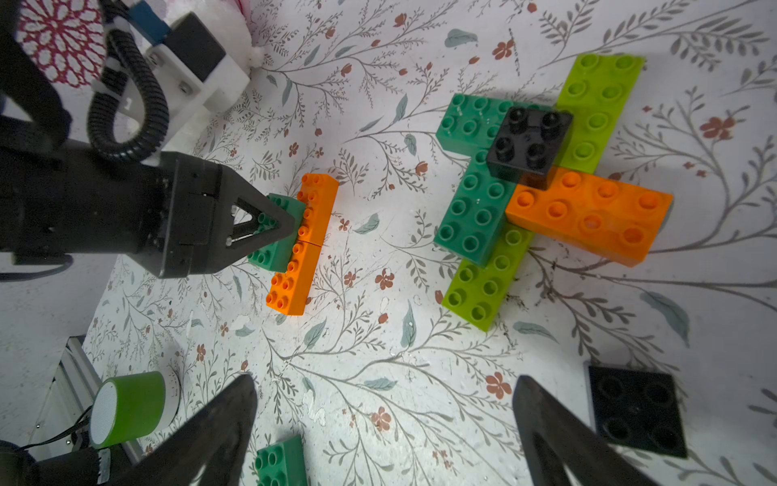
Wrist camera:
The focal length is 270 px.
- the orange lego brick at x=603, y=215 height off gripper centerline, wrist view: 3.8 cm up
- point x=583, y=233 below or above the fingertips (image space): above
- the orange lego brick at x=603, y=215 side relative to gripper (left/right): right
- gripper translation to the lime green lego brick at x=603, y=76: 11.8 cm to the right, 9.5 cm up and 10.7 cm forward
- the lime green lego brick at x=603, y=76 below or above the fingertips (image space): above
